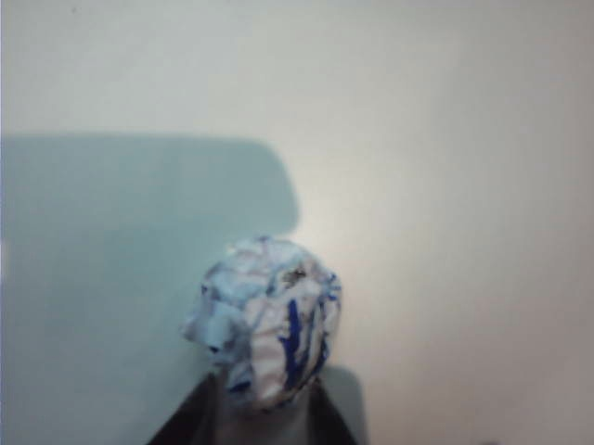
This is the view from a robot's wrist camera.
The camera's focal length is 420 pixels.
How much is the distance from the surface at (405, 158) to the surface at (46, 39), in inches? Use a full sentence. Going straight from the surface at (405, 158) to the surface at (46, 39) covers 3.9 in.
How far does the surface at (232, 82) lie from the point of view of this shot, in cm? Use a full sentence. From the lens, the surface at (232, 82) is about 11.2 cm away.
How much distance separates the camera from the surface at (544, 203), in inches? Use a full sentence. From the lens, the surface at (544, 203) is about 4.9 in away.
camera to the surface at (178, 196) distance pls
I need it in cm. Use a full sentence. The distance between the lens and the surface at (178, 196) is 11.0 cm.
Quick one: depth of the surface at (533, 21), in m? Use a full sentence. From the viewpoint of this photo, the surface at (533, 21) is 0.123 m away.
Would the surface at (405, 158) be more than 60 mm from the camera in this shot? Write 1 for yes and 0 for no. 1
